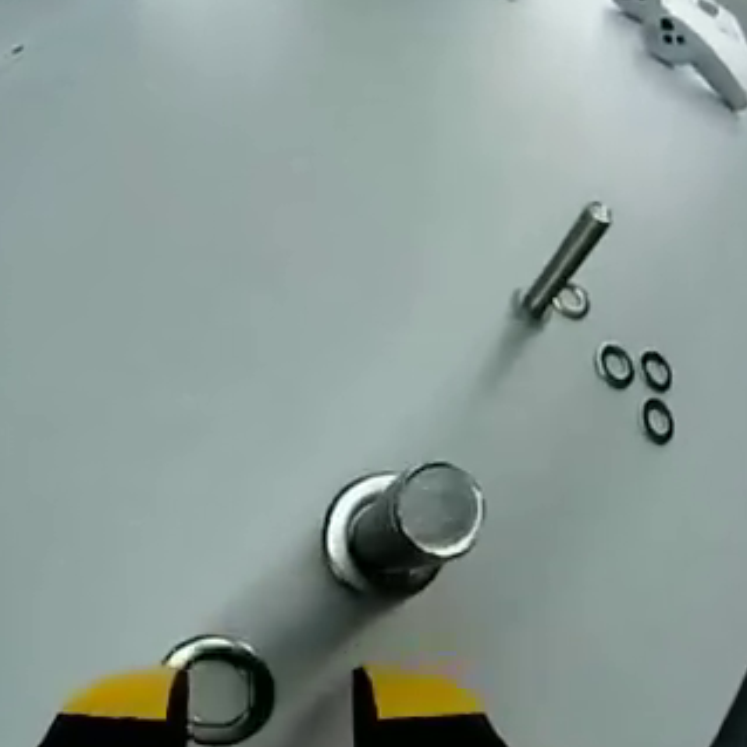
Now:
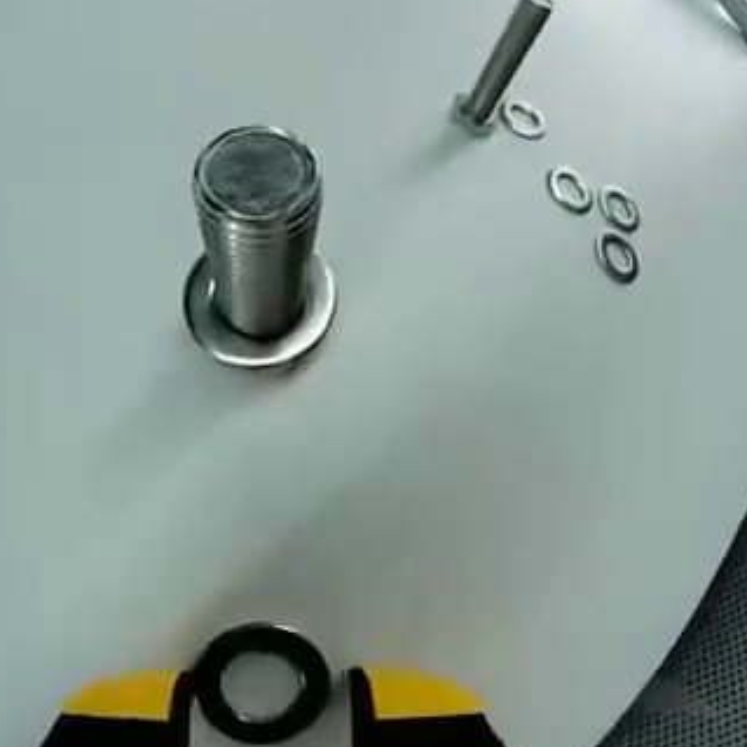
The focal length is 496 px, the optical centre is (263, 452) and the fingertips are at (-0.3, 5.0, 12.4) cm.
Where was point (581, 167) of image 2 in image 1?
[620, 336]
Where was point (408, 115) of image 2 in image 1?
[469, 317]
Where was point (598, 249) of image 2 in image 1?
[640, 417]
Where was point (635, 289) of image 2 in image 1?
[672, 447]
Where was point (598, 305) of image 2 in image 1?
[640, 468]
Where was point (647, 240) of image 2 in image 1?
[677, 392]
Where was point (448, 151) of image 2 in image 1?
[511, 348]
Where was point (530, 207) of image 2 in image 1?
[581, 387]
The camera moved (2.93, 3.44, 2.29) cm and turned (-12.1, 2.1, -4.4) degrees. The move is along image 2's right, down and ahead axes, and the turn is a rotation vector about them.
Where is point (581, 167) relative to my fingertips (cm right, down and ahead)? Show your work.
In image 1: (620, 336)
Lens distortion: too large to triangulate
Depth by eye ≈ 13.3 cm
Right of the camera ≈ 11.8 cm
Down from the camera ≈ -10.6 cm
From the fingertips = (right, down, depth) - fingertips = (11.8, -10.6, 13.3) - (-0.3, 5.0, 12.4) = (12.1, -15.6, 0.9) cm
Between the fingers? no
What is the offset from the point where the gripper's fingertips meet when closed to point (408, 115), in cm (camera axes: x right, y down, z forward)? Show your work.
In image 1: (469, 317)
Lens distortion: too large to triangulate
Depth by eye ≈ 13.3 cm
Right of the camera ≈ 4.9 cm
Down from the camera ≈ -11.3 cm
From the fingertips = (right, down, depth) - fingertips = (4.9, -11.3, 13.3) - (-0.3, 5.0, 12.4) = (5.2, -16.3, 0.9) cm
Between the fingers? no
